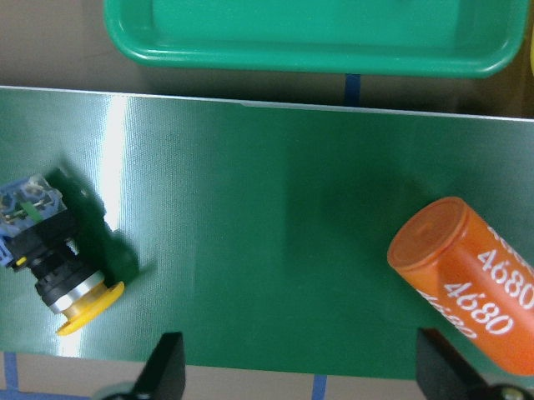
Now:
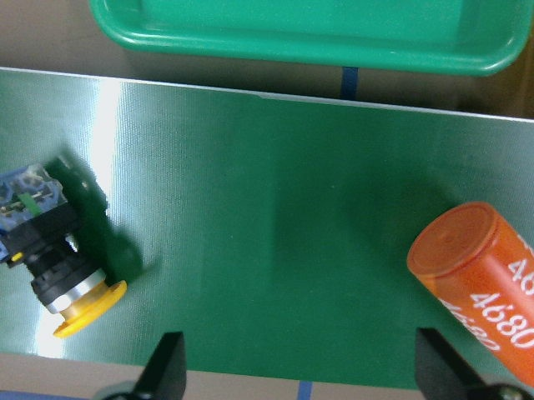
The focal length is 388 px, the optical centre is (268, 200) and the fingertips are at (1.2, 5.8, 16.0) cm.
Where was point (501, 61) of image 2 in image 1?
[498, 63]
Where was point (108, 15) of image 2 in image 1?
[123, 33]
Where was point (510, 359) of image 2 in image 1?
[487, 346]
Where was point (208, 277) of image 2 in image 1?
[201, 277]
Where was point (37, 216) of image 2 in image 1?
[38, 223]
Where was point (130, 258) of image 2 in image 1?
[127, 261]
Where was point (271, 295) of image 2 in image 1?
[262, 292]
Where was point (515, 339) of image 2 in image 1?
[489, 326]
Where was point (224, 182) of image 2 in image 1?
[218, 188]
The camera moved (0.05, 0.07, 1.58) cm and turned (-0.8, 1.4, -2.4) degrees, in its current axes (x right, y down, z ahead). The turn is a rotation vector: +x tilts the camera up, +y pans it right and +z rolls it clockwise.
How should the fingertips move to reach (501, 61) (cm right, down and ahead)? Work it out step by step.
Match in image 1: (498, 63)
Lens distortion: small
Corrected for the turn = (498, 63) rotated by (0.8, -1.4, 2.4) degrees = (492, 68)
Disparity in x = 492 - 501 = -9 px, too small to triangulate
Depth by eye ≈ 22.0 cm
Right of the camera = (x - centre x) * depth / focal length = (501 - 268) * 22.0 / 388 = 13.2 cm
Down from the camera = (y - centre y) * depth / focal length = (61 - 200) * 22.0 / 388 = -7.9 cm
From the fingertips = (right, down, depth) - fingertips = (13.2, -7.9, 22.0) - (1.2, 5.8, 16.0) = (12.0, -13.7, 6.0) cm
Between the fingers? no
